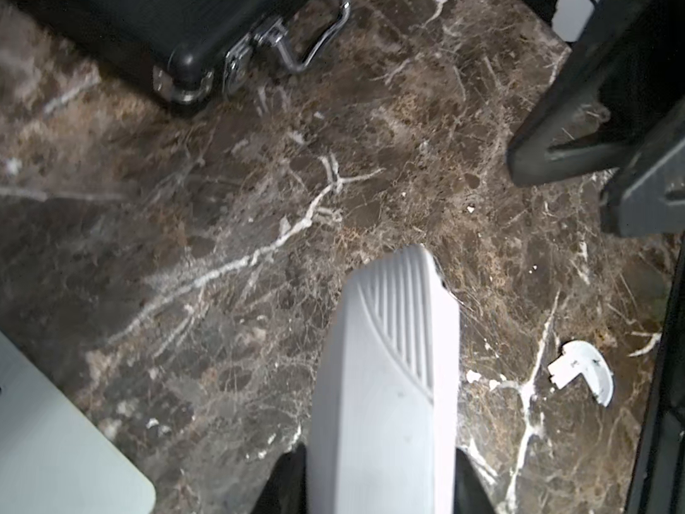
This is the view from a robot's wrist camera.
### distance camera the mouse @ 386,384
0.078 metres

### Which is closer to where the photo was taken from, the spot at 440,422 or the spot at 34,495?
the spot at 440,422

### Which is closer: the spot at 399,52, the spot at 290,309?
the spot at 290,309

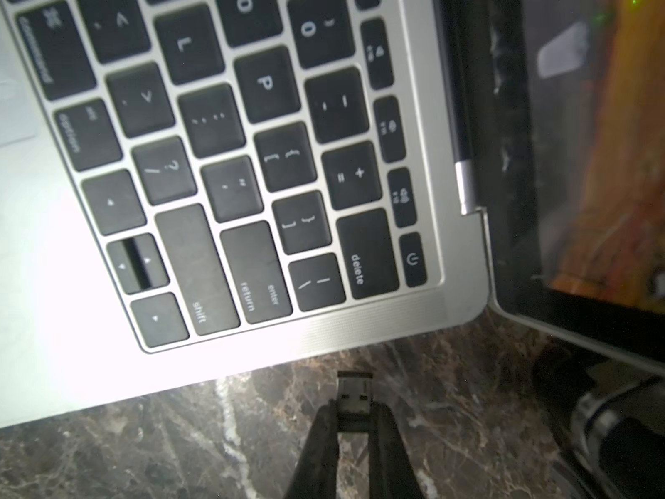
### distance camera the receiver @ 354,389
0.103 metres

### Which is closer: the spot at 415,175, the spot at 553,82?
the spot at 553,82

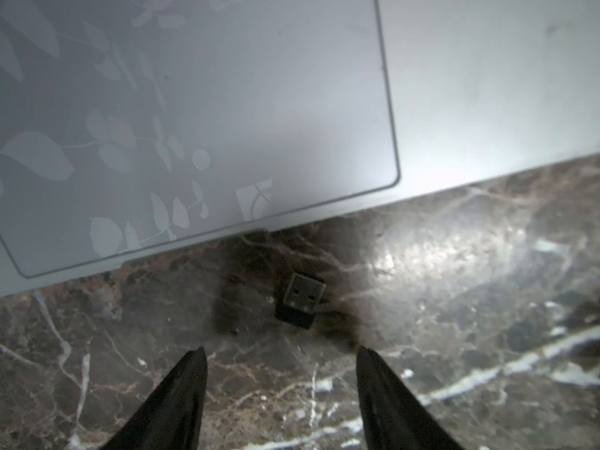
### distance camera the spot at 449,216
0.087 metres

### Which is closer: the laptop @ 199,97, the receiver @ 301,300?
the laptop

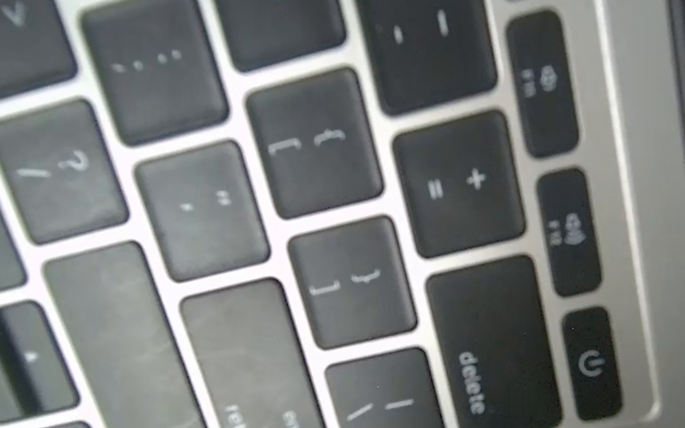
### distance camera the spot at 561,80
0.071 metres

